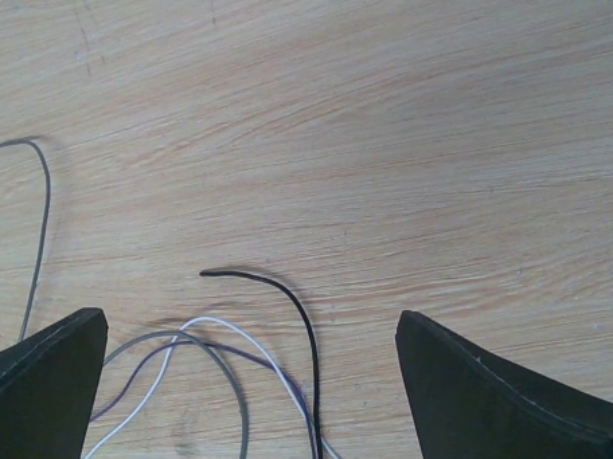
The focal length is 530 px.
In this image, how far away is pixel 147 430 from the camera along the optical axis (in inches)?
11.25

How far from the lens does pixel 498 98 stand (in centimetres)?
29.5

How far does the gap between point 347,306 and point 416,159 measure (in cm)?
8.9

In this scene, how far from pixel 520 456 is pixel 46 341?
9.3 centimetres

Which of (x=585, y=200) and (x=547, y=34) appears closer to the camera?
(x=585, y=200)

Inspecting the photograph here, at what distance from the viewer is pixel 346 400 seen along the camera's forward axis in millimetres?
266

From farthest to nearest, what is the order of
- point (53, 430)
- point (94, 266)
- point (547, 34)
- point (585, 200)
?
point (94, 266) > point (547, 34) > point (585, 200) > point (53, 430)

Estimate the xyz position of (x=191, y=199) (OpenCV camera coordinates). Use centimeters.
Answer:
(-7.1, -1.9, 32.4)

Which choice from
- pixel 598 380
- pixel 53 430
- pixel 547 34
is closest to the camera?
pixel 53 430

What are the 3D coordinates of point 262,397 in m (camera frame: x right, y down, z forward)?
(-0.023, 0.090, 0.276)

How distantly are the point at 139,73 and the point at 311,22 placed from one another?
12.3 centimetres

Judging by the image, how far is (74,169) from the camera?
355 mm

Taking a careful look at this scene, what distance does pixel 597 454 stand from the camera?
65mm

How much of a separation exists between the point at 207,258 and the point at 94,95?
0.157 meters

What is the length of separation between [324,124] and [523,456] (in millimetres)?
255

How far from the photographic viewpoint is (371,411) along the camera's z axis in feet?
0.857

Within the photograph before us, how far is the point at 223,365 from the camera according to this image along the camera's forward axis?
0.941 feet

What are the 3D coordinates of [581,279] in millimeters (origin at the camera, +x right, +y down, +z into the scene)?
(130, 24, 257)

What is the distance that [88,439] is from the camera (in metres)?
0.293

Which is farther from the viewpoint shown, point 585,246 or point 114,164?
point 114,164

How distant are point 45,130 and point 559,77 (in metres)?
0.332

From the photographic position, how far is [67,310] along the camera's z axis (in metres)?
0.322

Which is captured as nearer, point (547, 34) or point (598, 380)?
point (598, 380)
